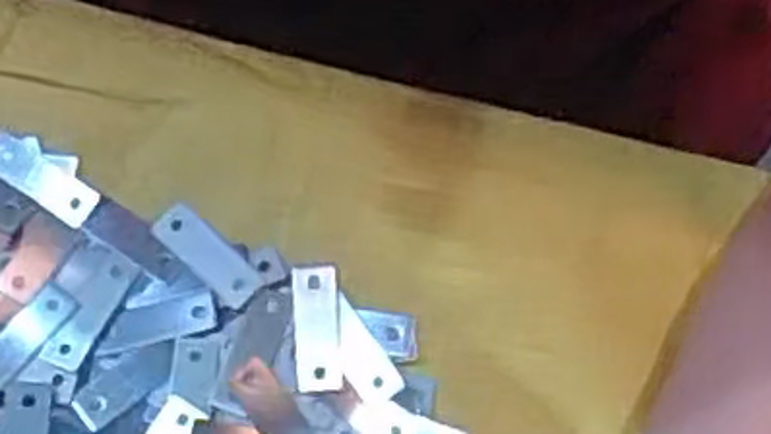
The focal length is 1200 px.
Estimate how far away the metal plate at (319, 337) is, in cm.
32.9
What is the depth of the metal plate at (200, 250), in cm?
33.5
